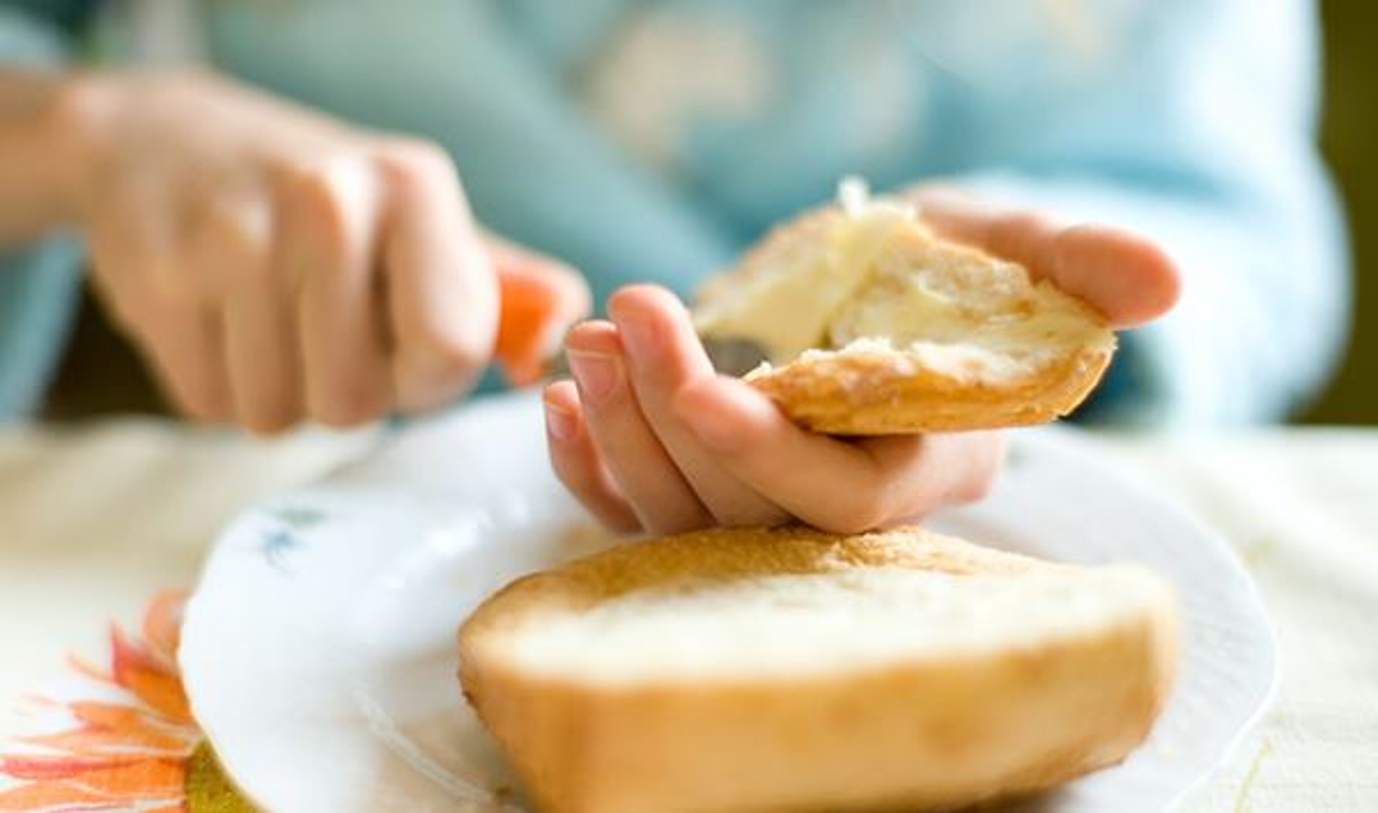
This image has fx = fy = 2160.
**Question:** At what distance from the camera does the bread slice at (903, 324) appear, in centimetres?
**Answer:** 39.9 cm

